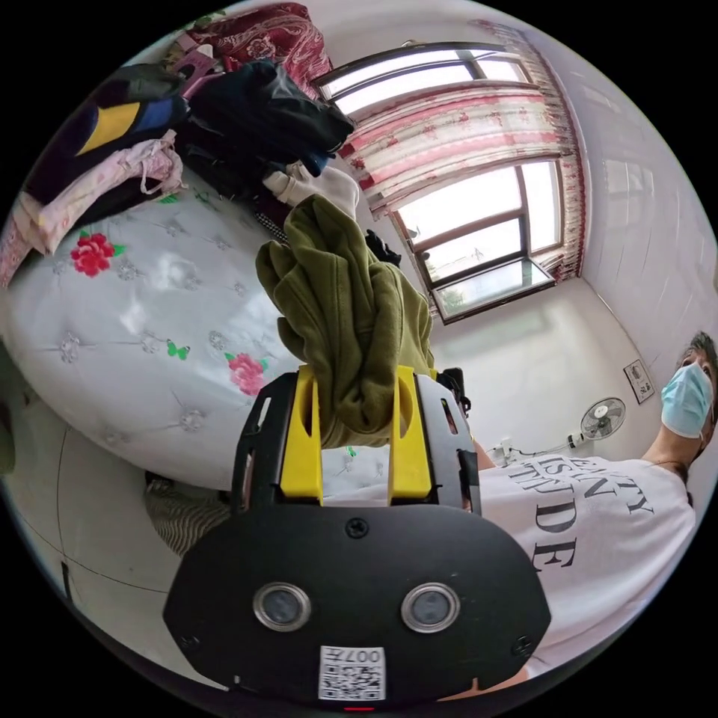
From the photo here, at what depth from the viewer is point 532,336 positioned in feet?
5.981

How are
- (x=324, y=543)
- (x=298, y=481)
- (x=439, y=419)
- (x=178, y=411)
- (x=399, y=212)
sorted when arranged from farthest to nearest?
(x=399, y=212)
(x=178, y=411)
(x=439, y=419)
(x=298, y=481)
(x=324, y=543)

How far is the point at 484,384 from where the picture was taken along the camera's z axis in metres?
1.927

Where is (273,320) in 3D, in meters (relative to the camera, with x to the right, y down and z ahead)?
(-0.185, -0.093, 0.417)

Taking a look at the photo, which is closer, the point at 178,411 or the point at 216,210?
the point at 178,411

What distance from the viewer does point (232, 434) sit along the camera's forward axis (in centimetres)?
25.1

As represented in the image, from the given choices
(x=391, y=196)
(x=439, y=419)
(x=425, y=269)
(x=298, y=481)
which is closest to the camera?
(x=298, y=481)

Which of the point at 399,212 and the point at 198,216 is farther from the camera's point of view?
the point at 399,212

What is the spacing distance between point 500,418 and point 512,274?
175.7cm

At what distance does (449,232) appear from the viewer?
185.5 cm

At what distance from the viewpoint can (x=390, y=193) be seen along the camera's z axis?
133.9 centimetres

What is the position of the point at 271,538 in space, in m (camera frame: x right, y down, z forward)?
(-0.024, 0.046, 0.041)

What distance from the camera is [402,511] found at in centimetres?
5.0

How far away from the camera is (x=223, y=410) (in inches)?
9.91

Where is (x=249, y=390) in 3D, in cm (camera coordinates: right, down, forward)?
(-17.8, 4.2, 30.9)

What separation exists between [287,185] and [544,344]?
2540 mm

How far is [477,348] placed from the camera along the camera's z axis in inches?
83.18

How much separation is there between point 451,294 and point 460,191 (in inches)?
47.04

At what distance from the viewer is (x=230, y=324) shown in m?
0.314

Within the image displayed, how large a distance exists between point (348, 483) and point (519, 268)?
2965 mm

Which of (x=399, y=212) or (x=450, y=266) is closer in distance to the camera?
(x=399, y=212)

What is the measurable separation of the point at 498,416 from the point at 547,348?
0.938 meters

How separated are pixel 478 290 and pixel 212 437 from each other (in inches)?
109.67
